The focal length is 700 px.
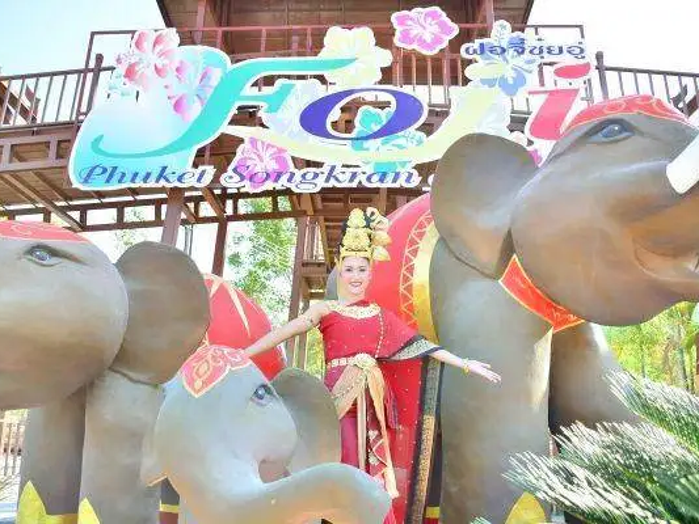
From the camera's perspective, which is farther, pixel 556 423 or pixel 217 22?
pixel 217 22

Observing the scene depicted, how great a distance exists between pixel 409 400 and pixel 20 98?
19.2 feet

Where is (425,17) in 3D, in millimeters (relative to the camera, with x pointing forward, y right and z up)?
(7023, 764, 2458)

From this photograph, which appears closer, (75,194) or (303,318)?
(303,318)

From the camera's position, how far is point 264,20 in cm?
934

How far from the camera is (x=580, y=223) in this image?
2139mm

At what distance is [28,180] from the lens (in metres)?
7.42

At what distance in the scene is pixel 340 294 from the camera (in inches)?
93.7

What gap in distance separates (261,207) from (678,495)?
1284 cm

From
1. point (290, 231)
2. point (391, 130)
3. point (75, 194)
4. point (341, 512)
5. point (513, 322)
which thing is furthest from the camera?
point (290, 231)

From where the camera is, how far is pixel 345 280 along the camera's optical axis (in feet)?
7.64

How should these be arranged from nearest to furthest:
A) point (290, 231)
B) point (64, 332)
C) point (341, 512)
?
point (341, 512) < point (64, 332) < point (290, 231)

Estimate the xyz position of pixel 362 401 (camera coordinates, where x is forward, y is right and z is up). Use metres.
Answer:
(2.22, 0.04, -0.44)

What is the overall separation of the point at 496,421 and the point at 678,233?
0.80 metres

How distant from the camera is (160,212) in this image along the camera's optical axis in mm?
7881

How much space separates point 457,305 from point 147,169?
14.7ft

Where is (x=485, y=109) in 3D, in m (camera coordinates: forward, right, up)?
(6.34, 1.24, 1.38)

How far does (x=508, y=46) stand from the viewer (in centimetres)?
666

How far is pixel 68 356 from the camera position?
2033mm

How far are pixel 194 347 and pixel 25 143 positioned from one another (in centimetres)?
520

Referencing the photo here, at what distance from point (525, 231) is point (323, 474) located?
130 cm

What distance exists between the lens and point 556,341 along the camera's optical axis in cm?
264

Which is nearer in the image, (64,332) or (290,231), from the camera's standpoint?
(64,332)
